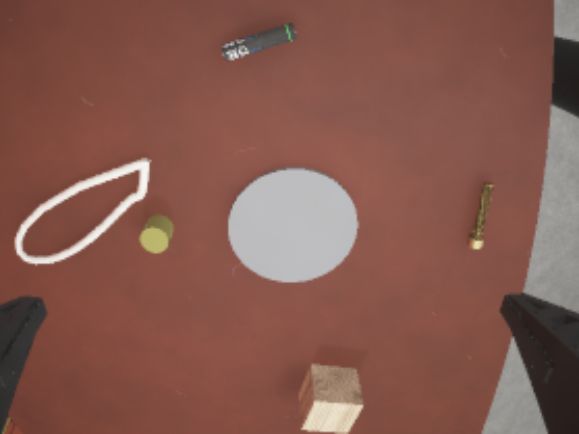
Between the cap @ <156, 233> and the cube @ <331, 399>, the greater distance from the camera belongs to the cube.
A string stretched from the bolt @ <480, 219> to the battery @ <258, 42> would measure 0.200 m.
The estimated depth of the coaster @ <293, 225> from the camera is 0.308 m.
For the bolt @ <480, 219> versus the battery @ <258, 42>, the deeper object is the bolt.
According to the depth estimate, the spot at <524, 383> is 1.849 m from the camera.
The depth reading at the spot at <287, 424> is 0.423 m.
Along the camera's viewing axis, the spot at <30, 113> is 0.263 m out.
